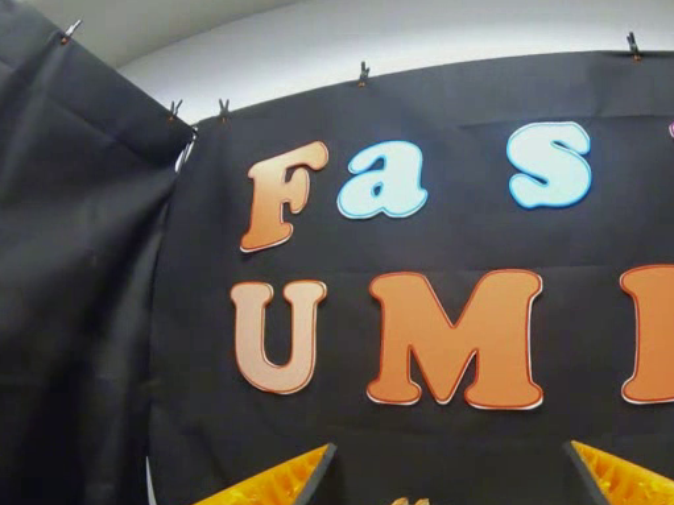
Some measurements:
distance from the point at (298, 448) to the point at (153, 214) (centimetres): 100.6
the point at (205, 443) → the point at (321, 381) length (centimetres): 45.3
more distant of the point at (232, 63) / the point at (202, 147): point at (232, 63)
